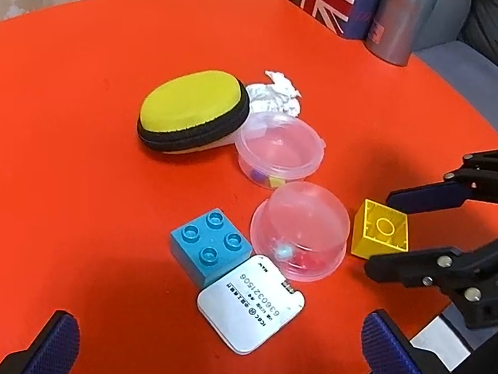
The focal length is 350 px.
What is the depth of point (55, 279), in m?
0.174
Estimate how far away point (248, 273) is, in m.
0.183
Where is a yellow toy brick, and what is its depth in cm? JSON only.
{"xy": [379, 228], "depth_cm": 20.5}
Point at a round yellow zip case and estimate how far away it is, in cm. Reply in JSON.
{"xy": [196, 110], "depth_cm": 20.3}
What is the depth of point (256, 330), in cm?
16.6
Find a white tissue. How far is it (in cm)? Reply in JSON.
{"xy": [278, 97], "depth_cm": 24.4}
